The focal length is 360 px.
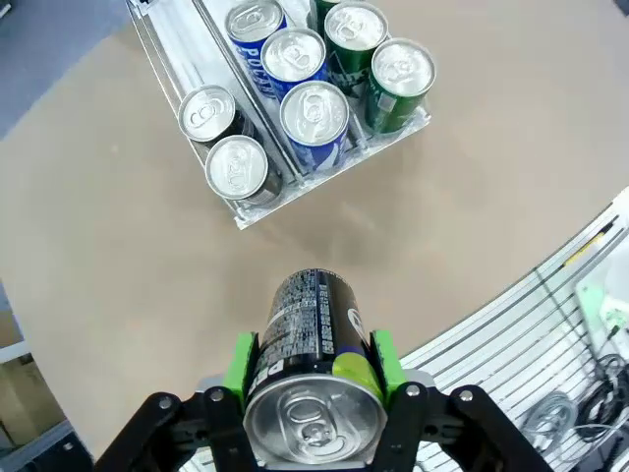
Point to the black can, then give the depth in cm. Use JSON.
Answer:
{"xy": [312, 369], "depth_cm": 10.3}

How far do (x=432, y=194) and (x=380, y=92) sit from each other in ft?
0.542

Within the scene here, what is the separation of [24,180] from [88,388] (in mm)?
340

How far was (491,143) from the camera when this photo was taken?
384 millimetres

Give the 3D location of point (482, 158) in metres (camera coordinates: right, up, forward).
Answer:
(0.198, 0.096, 0.385)

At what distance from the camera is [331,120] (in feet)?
0.824

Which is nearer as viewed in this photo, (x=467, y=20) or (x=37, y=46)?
(x=467, y=20)

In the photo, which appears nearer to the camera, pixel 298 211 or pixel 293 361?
pixel 293 361

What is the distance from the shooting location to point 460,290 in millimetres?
387

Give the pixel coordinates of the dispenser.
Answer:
(257,207)

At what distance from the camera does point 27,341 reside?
16.74 inches

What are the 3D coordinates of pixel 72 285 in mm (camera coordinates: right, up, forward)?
(-346, -66, 417)

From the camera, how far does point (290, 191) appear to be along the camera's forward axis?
39.0 centimetres

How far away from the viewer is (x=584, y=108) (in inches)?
14.79

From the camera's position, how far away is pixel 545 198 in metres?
0.381

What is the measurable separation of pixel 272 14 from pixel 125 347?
1.410ft

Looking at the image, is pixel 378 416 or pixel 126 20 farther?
pixel 126 20

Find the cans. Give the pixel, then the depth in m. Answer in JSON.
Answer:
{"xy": [312, 116], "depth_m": 0.251}

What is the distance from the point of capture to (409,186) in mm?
390

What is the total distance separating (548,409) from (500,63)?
581mm
